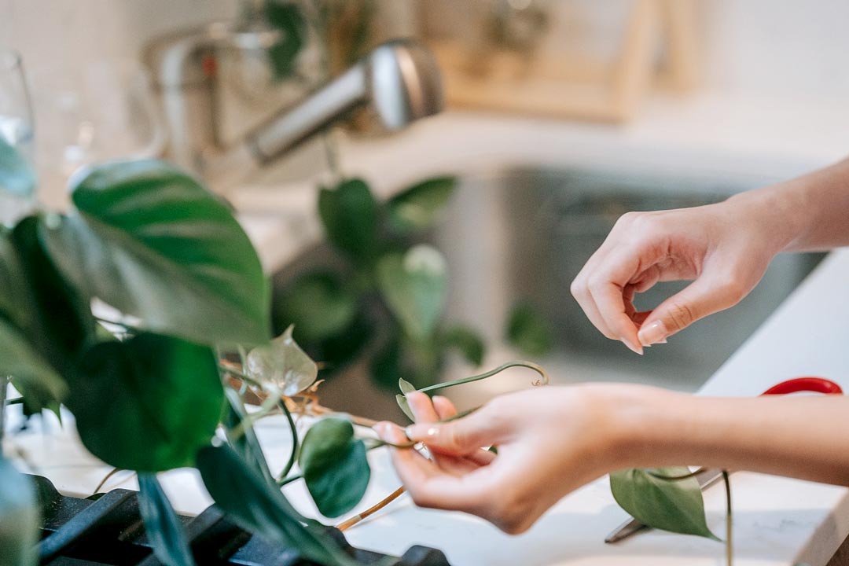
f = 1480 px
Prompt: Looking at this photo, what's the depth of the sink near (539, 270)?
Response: 73.3 inches.

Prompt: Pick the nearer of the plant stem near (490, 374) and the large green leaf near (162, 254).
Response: The large green leaf.

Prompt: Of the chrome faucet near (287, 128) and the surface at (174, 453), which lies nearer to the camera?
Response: The surface at (174, 453).

